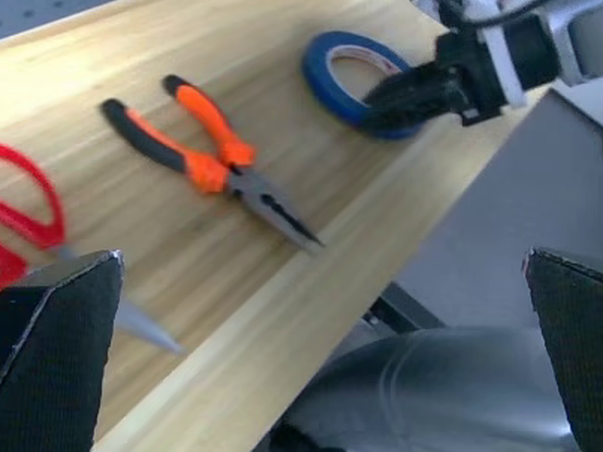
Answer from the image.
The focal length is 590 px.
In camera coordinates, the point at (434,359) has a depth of 41.4 centimeters.
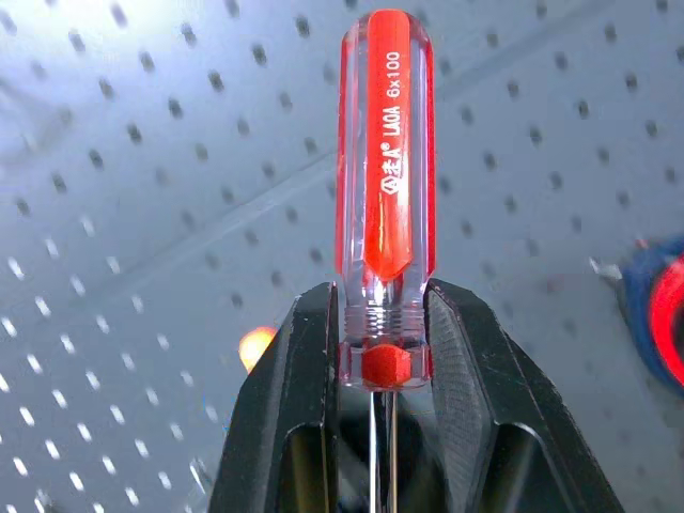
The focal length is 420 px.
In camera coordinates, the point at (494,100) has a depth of 22.4 centimeters.
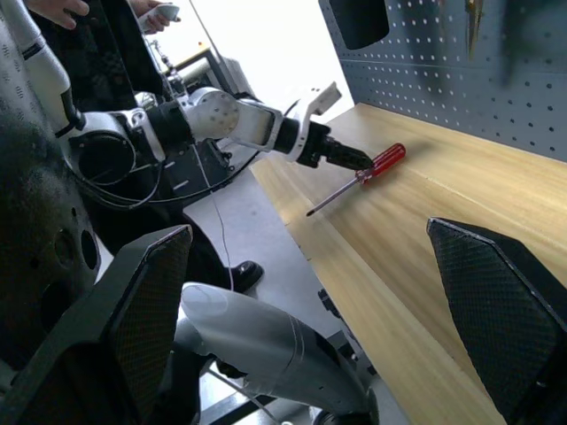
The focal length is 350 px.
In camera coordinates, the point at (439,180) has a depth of 44.4 centimeters.
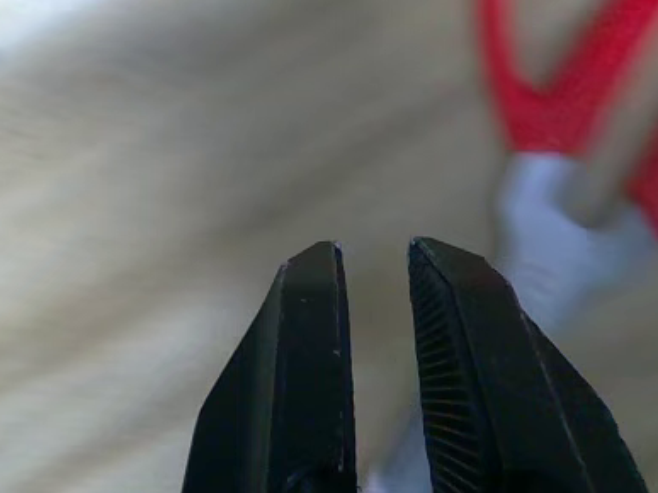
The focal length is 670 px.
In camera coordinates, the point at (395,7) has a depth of 12.3 centimeters.
